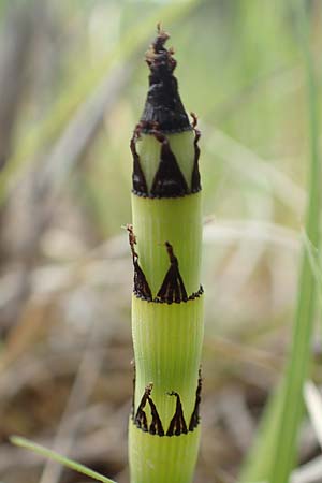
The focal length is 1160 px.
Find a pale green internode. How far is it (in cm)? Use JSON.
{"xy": [167, 353], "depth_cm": 10.1}
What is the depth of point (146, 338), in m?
0.101
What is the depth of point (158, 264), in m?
0.098
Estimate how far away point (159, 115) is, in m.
0.095
